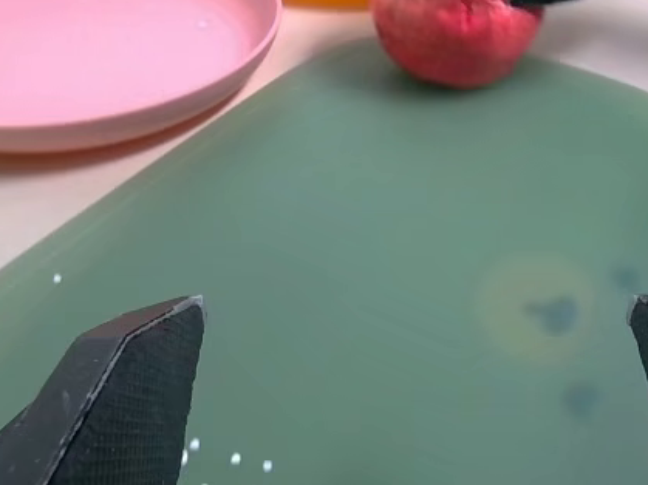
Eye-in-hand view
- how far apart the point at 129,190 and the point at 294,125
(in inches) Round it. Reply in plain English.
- Straight-line distance, the point at 129,190 to the point at 294,125: 3 inches.
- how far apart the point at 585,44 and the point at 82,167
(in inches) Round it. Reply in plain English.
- Straight-line distance, the point at 585,44 to the point at 82,167: 10 inches.
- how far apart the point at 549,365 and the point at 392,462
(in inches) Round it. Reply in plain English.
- Straight-line distance, the point at 549,365 to the point at 392,462: 2 inches.
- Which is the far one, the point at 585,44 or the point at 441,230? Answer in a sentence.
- As for the point at 585,44 and the point at 441,230, the farther away is the point at 585,44.
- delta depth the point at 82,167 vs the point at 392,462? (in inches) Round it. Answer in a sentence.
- The distance from the camera to the point at 82,167 exceeds that to the point at 392,462 by 4 inches.
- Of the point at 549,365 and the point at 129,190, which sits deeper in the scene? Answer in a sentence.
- Ranking the point at 549,365 and the point at 129,190 by depth, the farther comes out as the point at 129,190.
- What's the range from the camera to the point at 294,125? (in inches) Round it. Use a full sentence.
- The camera's distance to the point at 294,125 comes out to 10 inches.
